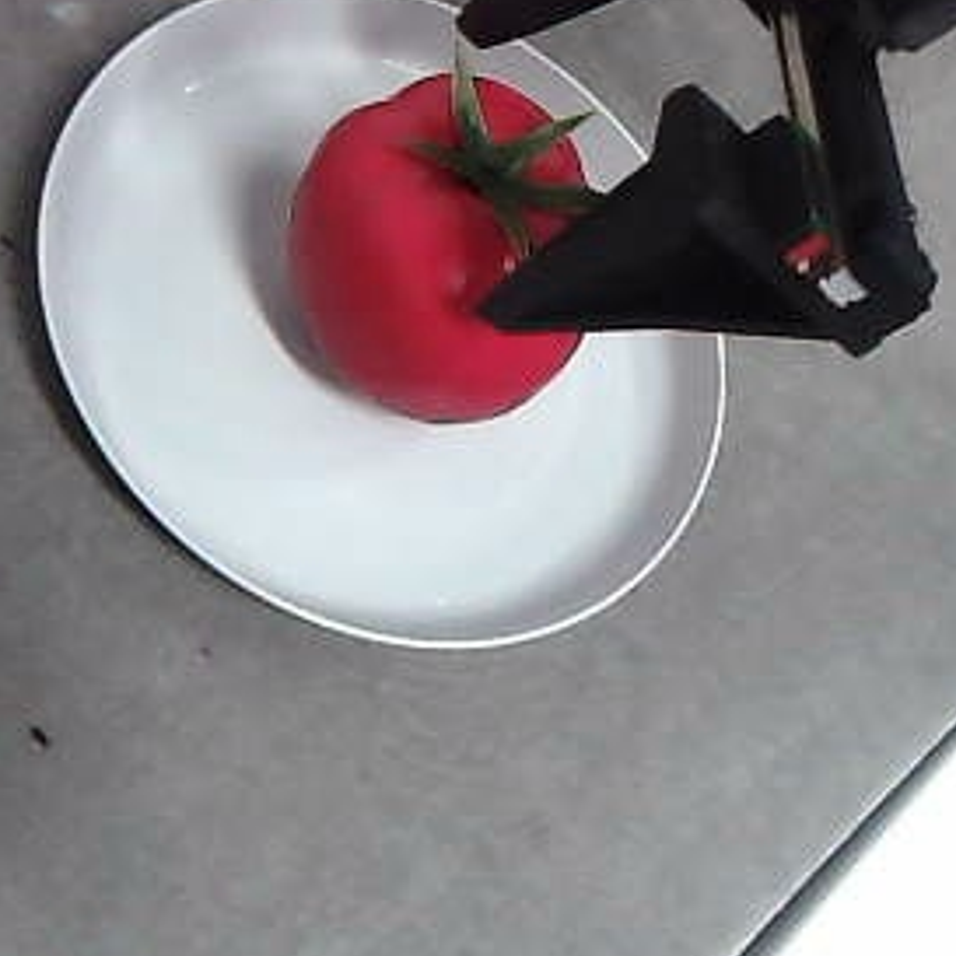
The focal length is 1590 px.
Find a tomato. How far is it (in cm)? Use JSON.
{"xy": [404, 271], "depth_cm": 36.5}
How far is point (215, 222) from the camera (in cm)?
41.0
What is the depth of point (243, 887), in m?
0.371
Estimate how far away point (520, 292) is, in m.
0.347
